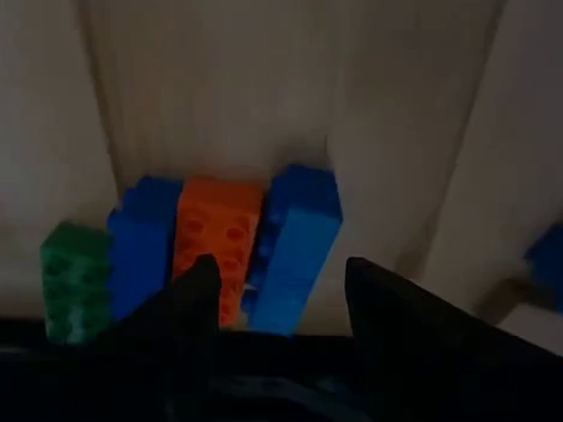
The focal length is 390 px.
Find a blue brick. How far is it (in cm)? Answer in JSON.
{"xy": [142, 224], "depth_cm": 13.7}
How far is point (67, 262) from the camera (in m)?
0.173
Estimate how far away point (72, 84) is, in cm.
14.4
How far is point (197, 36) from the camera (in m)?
0.131
